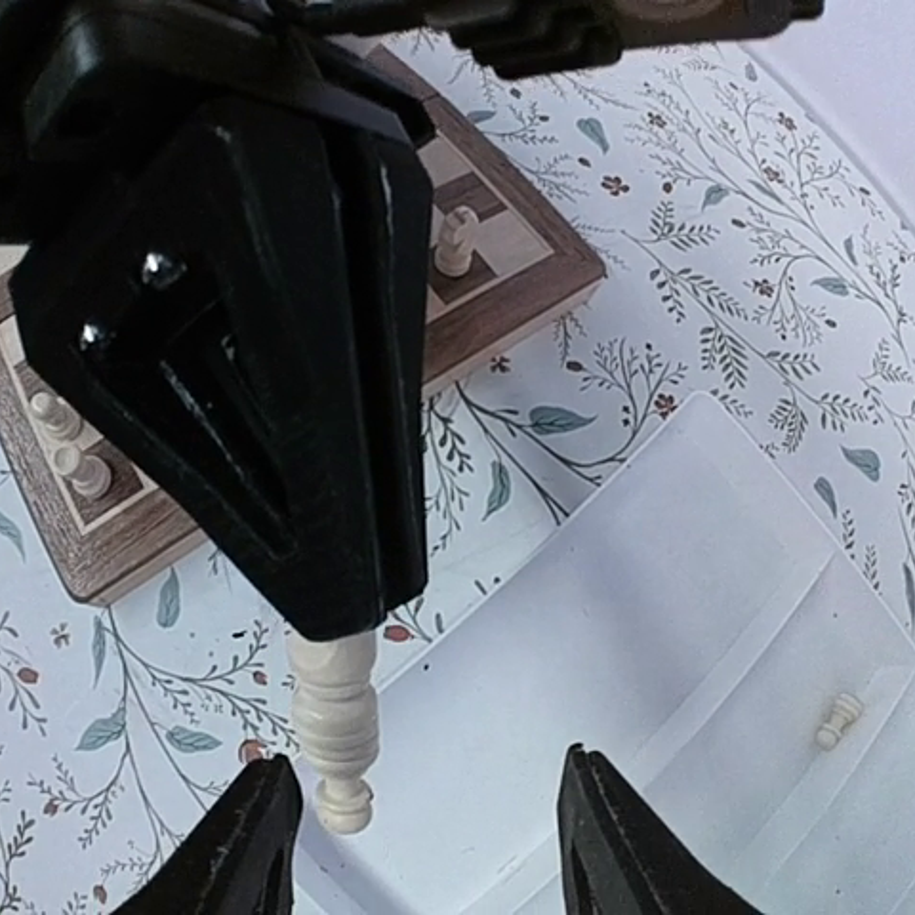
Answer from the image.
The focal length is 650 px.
If I'm looking through this camera, how far away is the board at (534,271)? Answer in centimeters. Reply in plain English. -> The camera depth at the board at (534,271) is 29.7 cm.
Is it an upward or downward move in the gripper's image to point at the board at (534,271)? Reply in plain English. -> For pointing at the board at (534,271), the required shift in the wrist image is up.
Distance from the end of the fingers to the white tray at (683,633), please. Answer in centimeters. Reply in plain English. -> The white tray lies roughly 21.6 cm from the fingertips.
Gripper needs to go left or right to reach the board at (534,271)? Reply in plain English. -> In this image, the board at (534,271) sits on the gripper's right.
